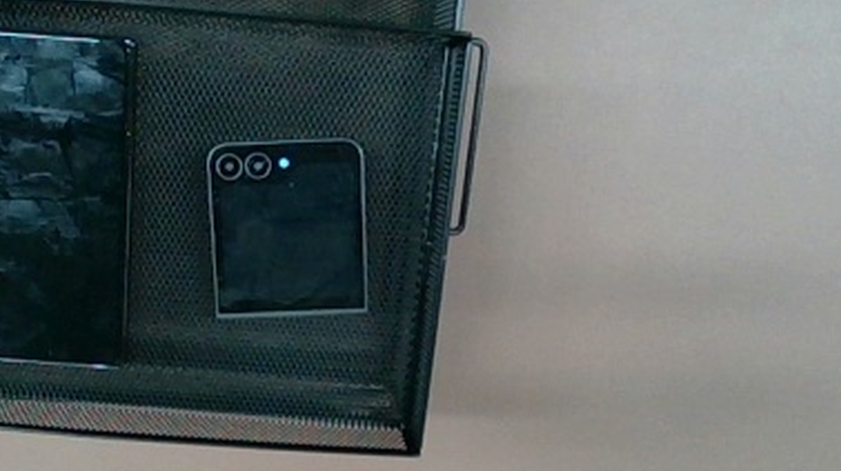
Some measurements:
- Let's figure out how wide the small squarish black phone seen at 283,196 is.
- About 8.5cm, judging by the image.
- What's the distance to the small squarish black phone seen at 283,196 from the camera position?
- I'd estimate 48.2cm.
